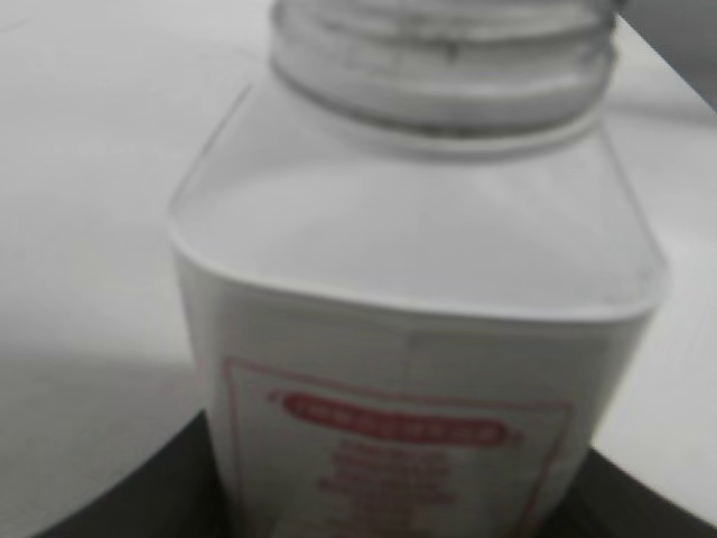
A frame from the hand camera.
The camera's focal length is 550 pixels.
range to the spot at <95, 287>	17 centimeters
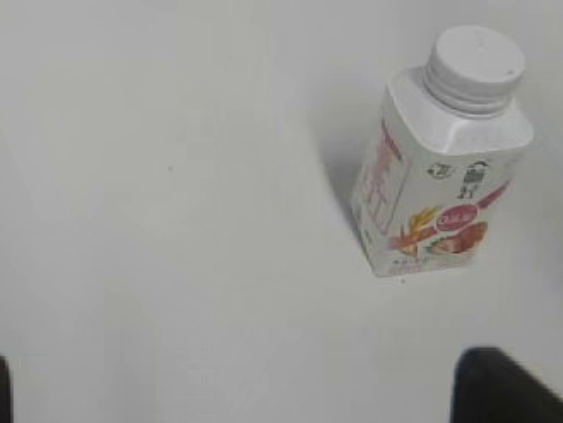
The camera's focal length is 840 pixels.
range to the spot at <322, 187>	39 centimeters
